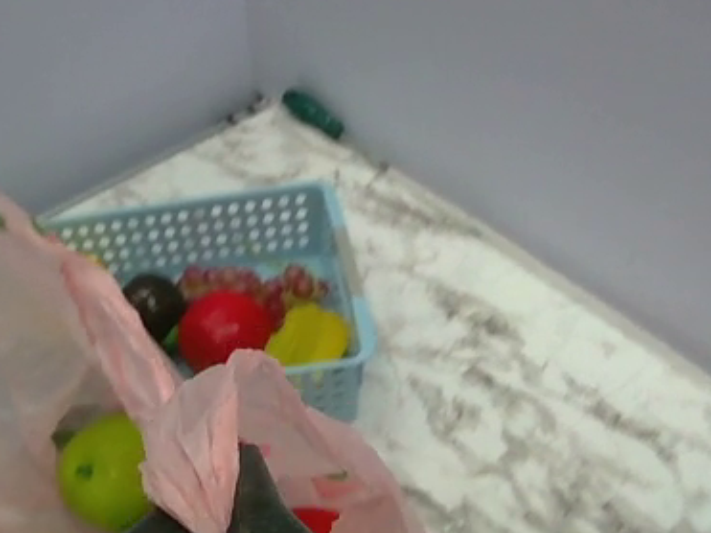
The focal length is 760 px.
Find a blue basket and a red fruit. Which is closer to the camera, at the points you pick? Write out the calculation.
Blue basket: at (257, 229), depth ≈ 67.8 cm
Red fruit: at (227, 321), depth ≈ 57.5 cm
Comparison: 57.5 < 67.8
Closer: red fruit
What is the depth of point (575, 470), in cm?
54.4
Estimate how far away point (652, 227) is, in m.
0.567
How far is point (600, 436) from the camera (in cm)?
55.9
